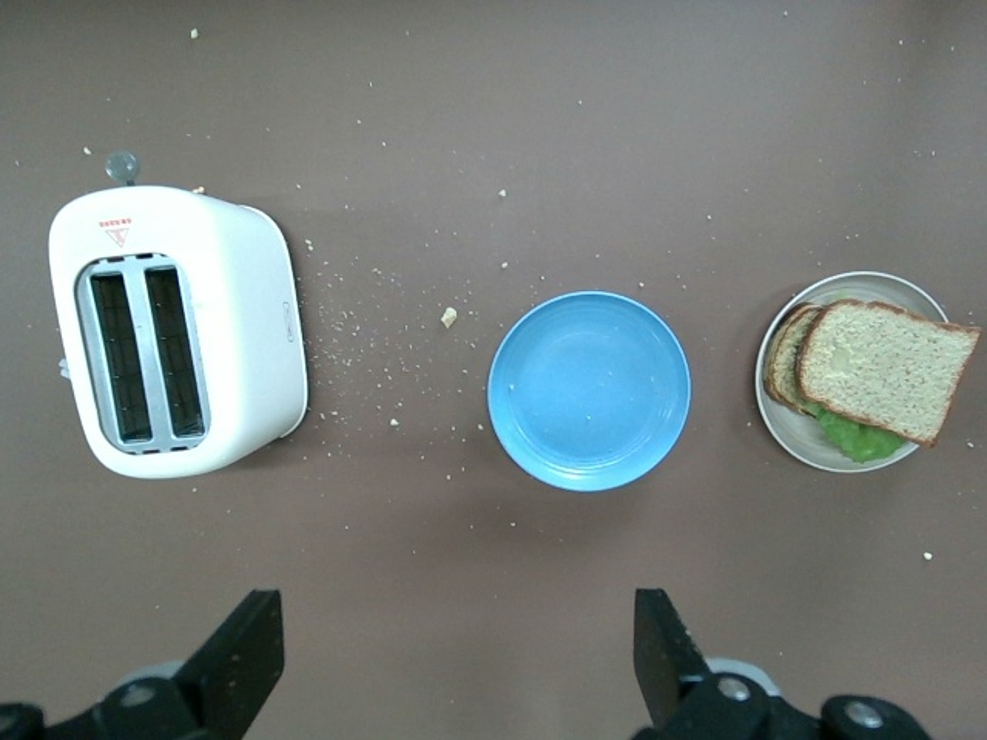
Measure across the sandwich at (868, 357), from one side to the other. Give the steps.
Real size ~ 14.3 cm
Edges: (843, 451), (884, 303)
Size in pixels = sqrt((884 - 843)**2 + (451 - 303)**2) = 154 px
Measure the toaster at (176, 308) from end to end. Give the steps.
Real size ~ 21.2 cm
Edges: (159, 186), (200, 472)
Size in pixels = sqrt((200 - 159)**2 + (472 - 186)**2) = 289 px
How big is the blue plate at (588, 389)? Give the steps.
Real size ~ 19.6 cm
Edges: (488, 391), (690, 391)
Size in pixels = 690 - 488 = 202 px
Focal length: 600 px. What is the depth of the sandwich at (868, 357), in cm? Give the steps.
Depth = focal length * real size / size in pixels = 600 * 14.3 / 154 = 55.7 cm
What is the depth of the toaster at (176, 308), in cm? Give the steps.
Depth = focal length * real size / size in pixels = 600 * 21.2 / 289 = 44.0 cm
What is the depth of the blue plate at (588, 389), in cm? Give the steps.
Depth = focal length * real size / size in pixels = 600 * 19.6 / 202 = 58.2 cm
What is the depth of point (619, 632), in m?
0.639
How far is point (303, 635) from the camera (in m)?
0.645
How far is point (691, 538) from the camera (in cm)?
62.4
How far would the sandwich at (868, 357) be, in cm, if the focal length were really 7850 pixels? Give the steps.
Depth = focal length * real size / size in pixels = 7850 * 14.3 / 154 = 728.9 cm
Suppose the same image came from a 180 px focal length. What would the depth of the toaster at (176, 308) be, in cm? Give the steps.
Depth = focal length * real size / size in pixels = 180 * 21.2 / 289 = 13.2 cm
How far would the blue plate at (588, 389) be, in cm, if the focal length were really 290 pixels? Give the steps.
Depth = focal length * real size / size in pixels = 290 * 19.6 / 202 = 28.1 cm
